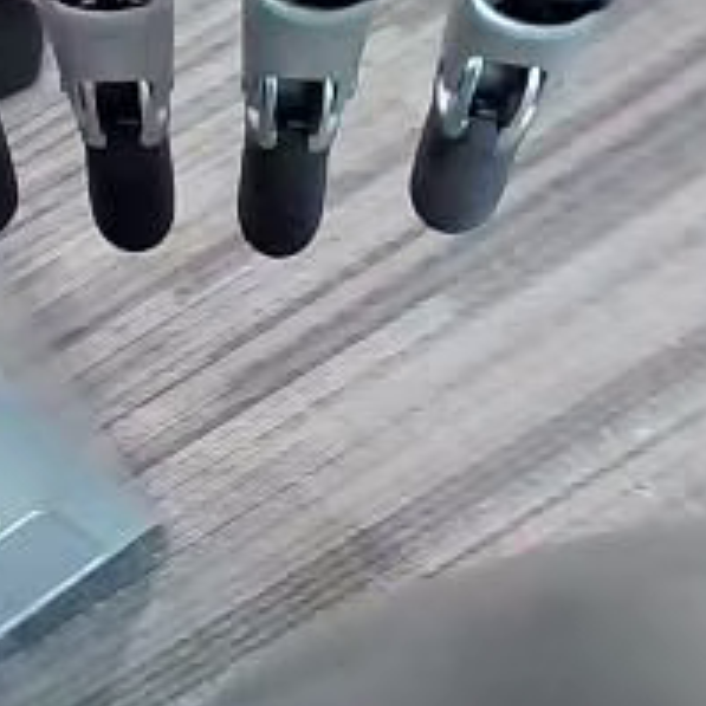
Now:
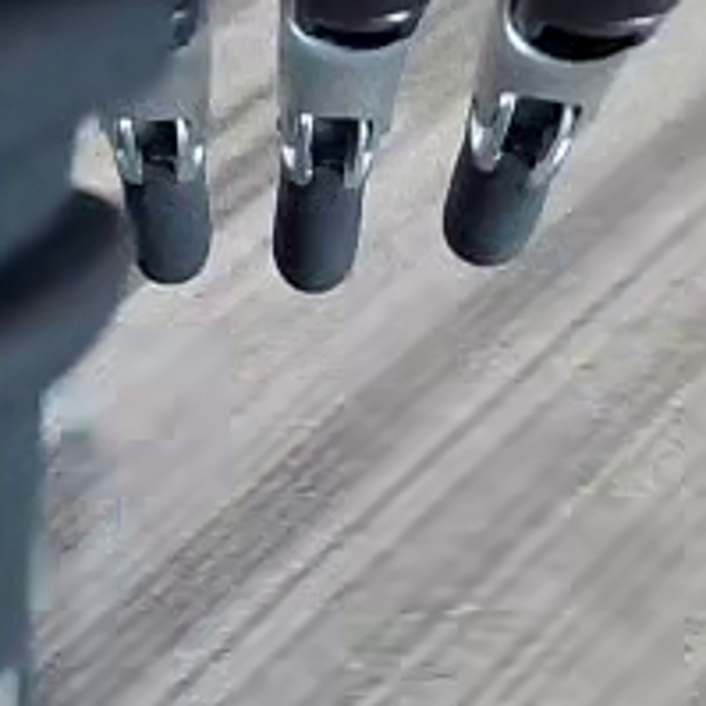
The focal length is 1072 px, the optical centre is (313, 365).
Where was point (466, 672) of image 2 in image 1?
out of view
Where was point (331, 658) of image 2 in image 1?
out of view
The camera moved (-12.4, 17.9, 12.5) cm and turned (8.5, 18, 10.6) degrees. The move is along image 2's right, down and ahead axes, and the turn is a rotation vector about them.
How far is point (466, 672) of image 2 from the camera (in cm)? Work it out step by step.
In image 1: out of view, so can't triangulate
Depth by eye ≈ 36.3 cm
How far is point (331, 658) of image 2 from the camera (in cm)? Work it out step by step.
In image 1: out of view, so can't triangulate
Depth by eye ≈ 36.3 cm
